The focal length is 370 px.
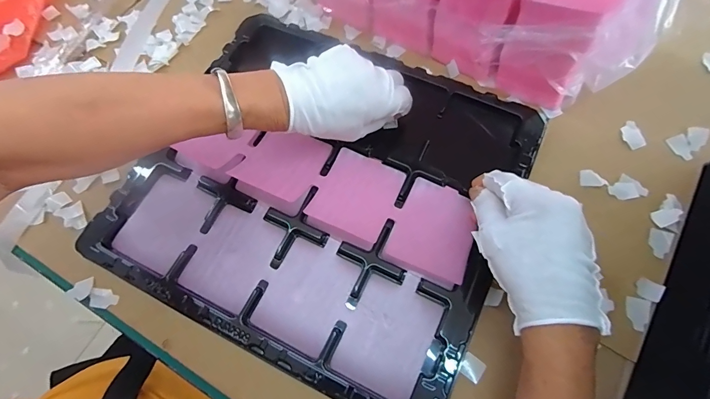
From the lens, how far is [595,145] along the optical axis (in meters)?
0.391

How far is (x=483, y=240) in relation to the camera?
29.1cm

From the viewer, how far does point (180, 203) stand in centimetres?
38.4

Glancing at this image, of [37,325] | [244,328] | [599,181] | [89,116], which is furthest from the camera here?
[37,325]

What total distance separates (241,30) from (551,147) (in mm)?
384

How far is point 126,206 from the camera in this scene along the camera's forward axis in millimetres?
378

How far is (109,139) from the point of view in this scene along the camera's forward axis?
0.259 meters

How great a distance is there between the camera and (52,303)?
1.064 meters

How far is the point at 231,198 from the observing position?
1.237 ft

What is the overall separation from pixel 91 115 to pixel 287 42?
0.848 ft

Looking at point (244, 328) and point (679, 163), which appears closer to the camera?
point (244, 328)

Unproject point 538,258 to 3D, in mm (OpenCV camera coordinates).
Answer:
(125, 40, 254)

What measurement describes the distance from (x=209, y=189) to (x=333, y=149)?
0.448ft

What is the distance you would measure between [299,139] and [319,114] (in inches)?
3.06

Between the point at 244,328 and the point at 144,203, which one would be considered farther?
the point at 144,203

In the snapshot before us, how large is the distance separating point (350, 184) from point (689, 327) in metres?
0.313

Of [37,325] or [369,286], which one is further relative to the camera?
[37,325]

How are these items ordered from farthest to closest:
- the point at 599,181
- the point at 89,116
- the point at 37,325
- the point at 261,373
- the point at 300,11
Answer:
the point at 37,325 > the point at 261,373 > the point at 300,11 > the point at 599,181 > the point at 89,116

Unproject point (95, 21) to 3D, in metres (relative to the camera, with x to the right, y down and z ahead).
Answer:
(-0.331, -0.226, 0.472)

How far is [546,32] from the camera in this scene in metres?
0.342

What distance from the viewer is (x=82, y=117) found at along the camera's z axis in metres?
0.242

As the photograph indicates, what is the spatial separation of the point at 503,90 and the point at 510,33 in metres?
0.071

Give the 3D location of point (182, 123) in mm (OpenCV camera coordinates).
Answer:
(-131, -58, 282)
